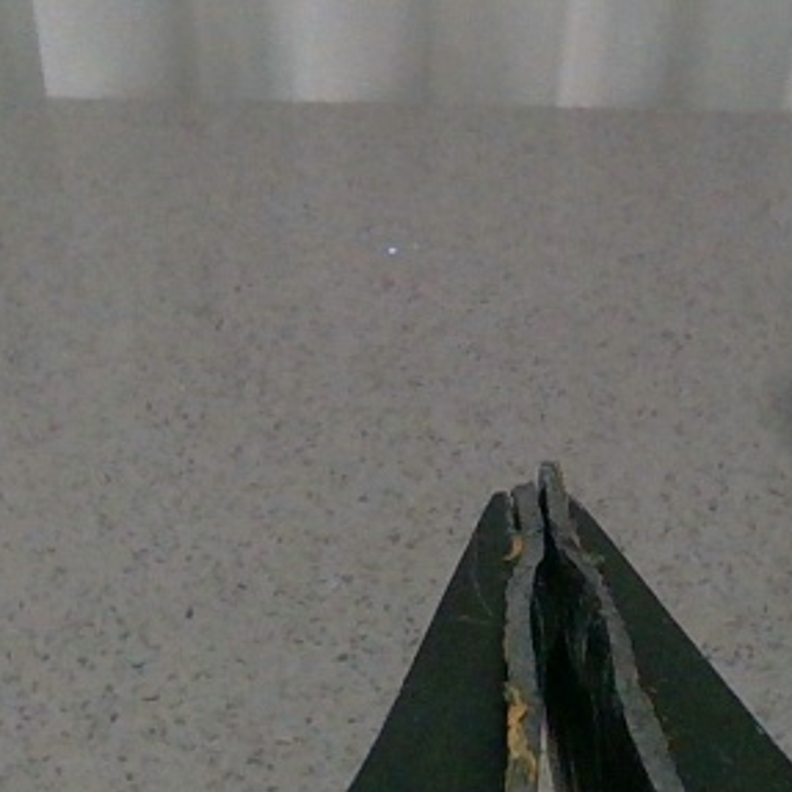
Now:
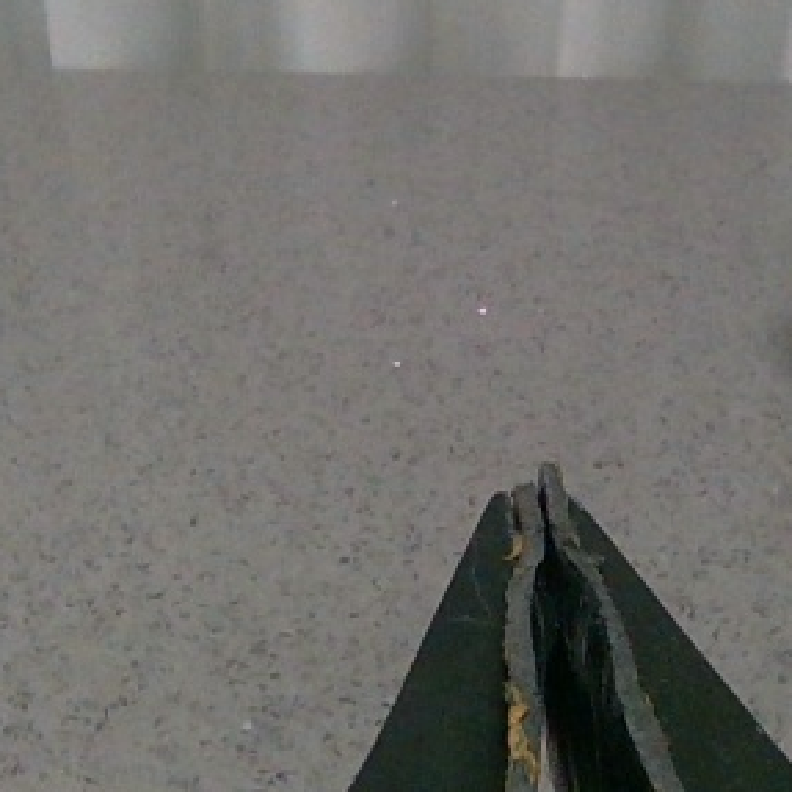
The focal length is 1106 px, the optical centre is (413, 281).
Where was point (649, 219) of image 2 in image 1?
[651, 267]
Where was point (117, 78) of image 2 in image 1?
[111, 107]
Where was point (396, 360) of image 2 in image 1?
[394, 429]
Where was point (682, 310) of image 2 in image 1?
[685, 372]
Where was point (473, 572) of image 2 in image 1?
on the gripper
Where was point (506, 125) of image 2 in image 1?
[506, 160]
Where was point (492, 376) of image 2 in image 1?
[492, 448]
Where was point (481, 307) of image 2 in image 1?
[480, 369]
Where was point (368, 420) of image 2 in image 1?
[366, 498]
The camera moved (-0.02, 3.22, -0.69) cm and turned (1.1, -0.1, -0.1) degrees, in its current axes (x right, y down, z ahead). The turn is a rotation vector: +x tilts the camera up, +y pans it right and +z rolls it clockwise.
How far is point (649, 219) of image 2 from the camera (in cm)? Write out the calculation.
Match in image 1: (651, 267)
Lens distortion: small
Without the rotation = (651, 267) rotated by (-1.1, 0.1, 0.1) degrees = (653, 289)
Parallax in y = 289 - 219 = 70 px
Pixels from centre = 289 - 281 = 8 px
Depth = (focal length * move down - pixels from centre * move ahead) / parallax = (1106 * 3.22 - 8 * (-0.69)) / 70 = (3561.32 - (-5.52)) / 70 = 3566.84 / 70 = 51.0 cm
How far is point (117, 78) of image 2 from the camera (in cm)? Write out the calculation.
Match in image 1: (111, 107)
Lens distortion: small
Without the rotation = (111, 107) rotated by (-1.1, 0.1, 0.1) degrees = (114, 128)
Parallax in y = 128 - 78 = 50 px
Pixels from centre = 128 - 281 = -153 px
Depth = (focal length * move down - pixels from centre * move ahead) / parallax = (1106 * 3.22 - (-153) * (-0.69)) / 50 = (3561.32 - 105.57) / 50 = 3455.75 / 50 = 69.1 cm
